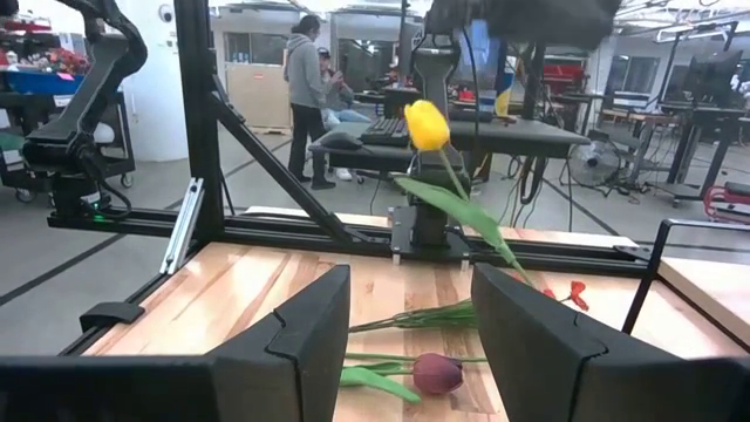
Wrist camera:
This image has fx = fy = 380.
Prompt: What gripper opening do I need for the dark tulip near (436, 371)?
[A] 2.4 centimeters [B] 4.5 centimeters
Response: [B] 4.5 centimeters

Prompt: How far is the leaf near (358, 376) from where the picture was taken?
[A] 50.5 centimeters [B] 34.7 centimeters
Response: [B] 34.7 centimeters

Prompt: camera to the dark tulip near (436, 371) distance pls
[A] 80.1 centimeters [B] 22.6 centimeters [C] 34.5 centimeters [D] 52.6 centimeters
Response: [C] 34.5 centimeters

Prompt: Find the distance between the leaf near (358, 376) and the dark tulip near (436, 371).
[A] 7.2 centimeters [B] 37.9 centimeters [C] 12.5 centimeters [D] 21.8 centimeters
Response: [A] 7.2 centimeters

